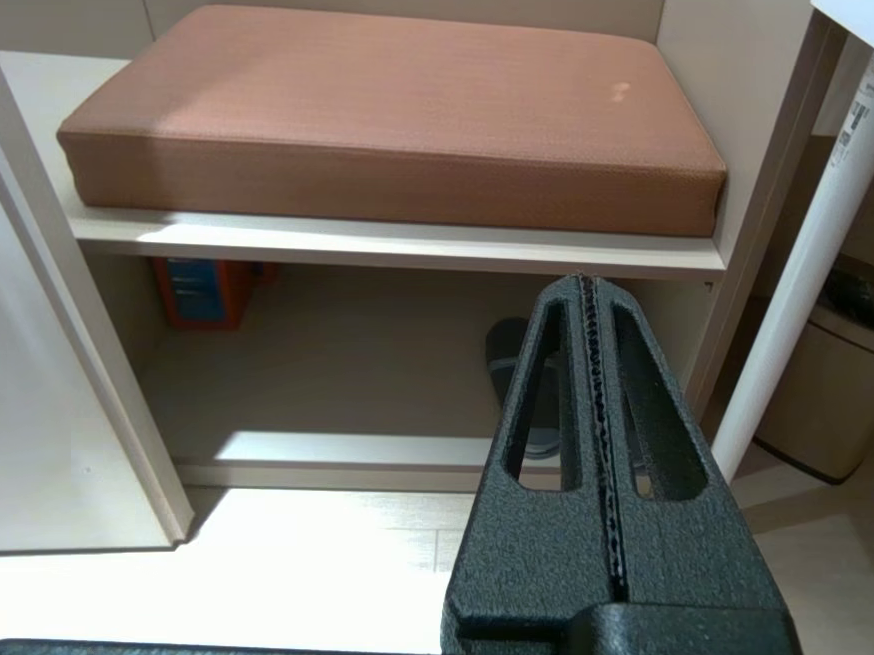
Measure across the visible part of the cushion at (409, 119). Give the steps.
Physical size ≈ 65.0 cm
Opposite edges: (83, 102), (707, 135)
Size in pixels = √((707 − 83)² + (135 − 102)²) = 625 px
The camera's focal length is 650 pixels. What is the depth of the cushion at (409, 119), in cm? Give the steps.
Depth = focal length × physical size / size in pixels = 650 × 65.0 / 625 = 67.6 cm
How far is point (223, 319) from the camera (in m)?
1.037
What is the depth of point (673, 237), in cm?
70.9
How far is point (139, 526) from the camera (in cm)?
78.5
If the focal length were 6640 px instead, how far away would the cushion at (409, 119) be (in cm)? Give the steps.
Depth = focal length × physical size / size in pixels = 6640 × 65.0 / 625 = 690.6 cm
